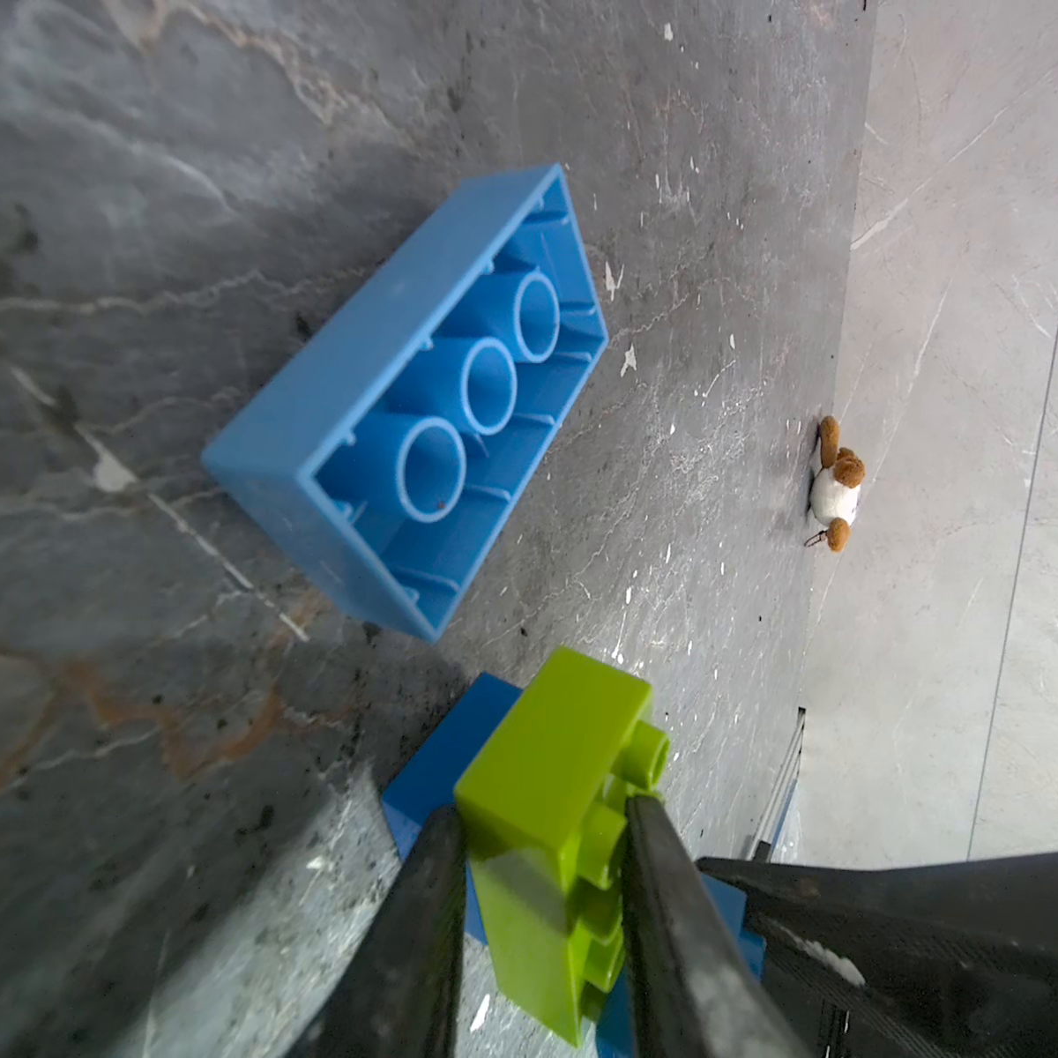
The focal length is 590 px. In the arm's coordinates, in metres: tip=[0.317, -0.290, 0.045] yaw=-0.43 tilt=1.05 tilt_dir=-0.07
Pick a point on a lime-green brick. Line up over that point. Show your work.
Lime-green brick: pixel (572, 755)
Going straight down, the gripper lands at: (543, 840)
Gap right in the image: about 0.001 m
Gap up in the image: about 0.016 m
Image right, in the arm's axes = (cos(yaw), sin(yaw)) = (cos(-0.43), sin(-0.43)) = (0.909, -0.417)
Image up, in the arm's axes = (-sin(yaw), cos(yaw)) = (0.417, 0.909)
Move = gap right * image right + gap up * image up = 0.001 * (0.909, -0.417) + 0.016 * (0.417, 0.909) = (0.008, 0.014) m
Target = tip + move = (0.317, -0.290) + (0.008, 0.014) = (0.325, -0.276) m
Length of the move = sqrt(0.008^2 + 0.014^2) = 0.016 m
Lined up before moving (within 0.02 m)? 0.016 < 0.02, so yes
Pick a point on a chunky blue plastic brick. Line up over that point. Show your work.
Chunky blue plastic brick: pixel (383, 450)
Going straight down, the gripper lands at: (543, 840)
Gap right in the image: about -0.022 m
Gap up in the image: about 0.060 m
Image right, in the arm's axes = (cos(yaw), sin(yaw)) = (cos(-0.43), sin(-0.43)) = (0.909, -0.417)
Image up, in the arm's axes = (-sin(yaw), cos(yaw)) = (0.417, 0.909)
Move = gap right * image right + gap up * image up = -0.022 * (0.909, -0.417) + 0.060 * (0.417, 0.909) = (0.005, 0.064) m
Target = tip + move = (0.317, -0.290) + (0.005, 0.064) = (0.322, -0.226) m
Length of the move = sqrt(0.005^2 + 0.064^2) = 0.064 m
Lined up before moving (within 0.02 m)? 0.064 >= 0.02, so no
